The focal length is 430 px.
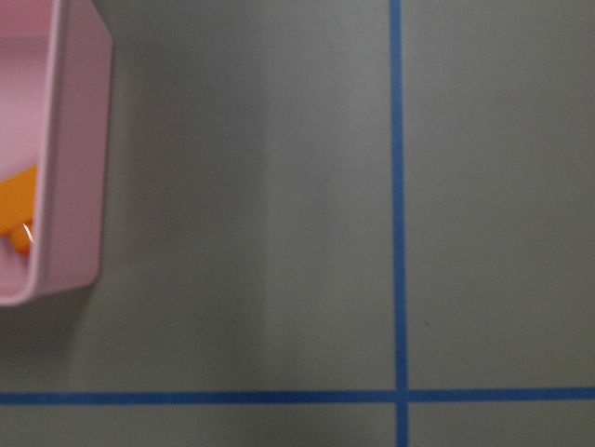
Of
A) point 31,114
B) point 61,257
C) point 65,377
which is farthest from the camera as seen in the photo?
point 31,114

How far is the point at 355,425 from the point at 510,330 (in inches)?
5.71

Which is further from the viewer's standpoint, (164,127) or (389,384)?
(164,127)

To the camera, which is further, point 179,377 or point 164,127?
point 164,127

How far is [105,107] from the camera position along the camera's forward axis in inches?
13.94

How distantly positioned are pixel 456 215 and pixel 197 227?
8.37 inches

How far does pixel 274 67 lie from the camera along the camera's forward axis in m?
0.369

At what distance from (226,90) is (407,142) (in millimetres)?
160

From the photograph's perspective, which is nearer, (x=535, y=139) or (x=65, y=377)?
(x=65, y=377)

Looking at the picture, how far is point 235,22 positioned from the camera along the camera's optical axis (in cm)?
37.4

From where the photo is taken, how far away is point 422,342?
1.124 feet

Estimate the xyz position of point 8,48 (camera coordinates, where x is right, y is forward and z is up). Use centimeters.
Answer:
(-24.9, 36.7, 14.8)

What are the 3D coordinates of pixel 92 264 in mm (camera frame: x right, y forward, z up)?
(-160, 334, -33)

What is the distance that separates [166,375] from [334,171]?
0.691 feet

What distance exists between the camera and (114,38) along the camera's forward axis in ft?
1.215

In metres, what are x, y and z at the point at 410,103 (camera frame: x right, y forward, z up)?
(0.095, 0.367, 0.101)

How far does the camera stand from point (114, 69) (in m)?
0.367

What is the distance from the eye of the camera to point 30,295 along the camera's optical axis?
0.809 ft

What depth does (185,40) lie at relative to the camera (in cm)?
37.1

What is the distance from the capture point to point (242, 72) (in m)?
0.368

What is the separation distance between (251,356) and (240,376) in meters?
0.018

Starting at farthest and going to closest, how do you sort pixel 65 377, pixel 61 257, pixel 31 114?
1. pixel 31 114
2. pixel 65 377
3. pixel 61 257

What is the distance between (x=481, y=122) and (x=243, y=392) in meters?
0.296
